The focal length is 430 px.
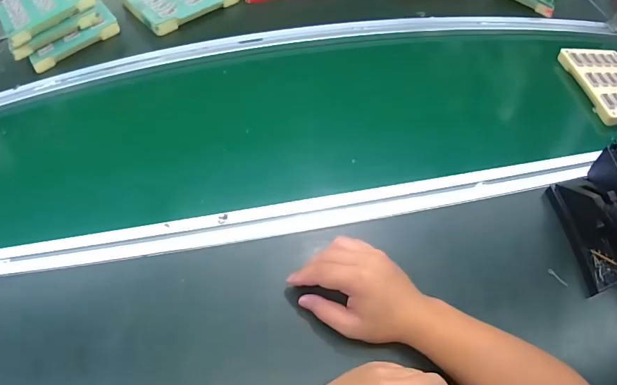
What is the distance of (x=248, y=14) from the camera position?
2.462 feet

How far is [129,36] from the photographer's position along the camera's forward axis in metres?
0.725

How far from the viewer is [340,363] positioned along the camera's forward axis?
40.8 cm

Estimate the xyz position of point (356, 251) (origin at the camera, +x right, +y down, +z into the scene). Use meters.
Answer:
(0.047, 0.056, 0.411)

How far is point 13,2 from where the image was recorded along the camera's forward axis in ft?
2.097

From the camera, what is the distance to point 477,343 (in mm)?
362

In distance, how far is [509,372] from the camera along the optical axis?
13.48 inches

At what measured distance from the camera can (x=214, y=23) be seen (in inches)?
29.36

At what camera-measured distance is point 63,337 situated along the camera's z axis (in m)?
0.402

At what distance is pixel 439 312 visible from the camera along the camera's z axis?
38.8cm
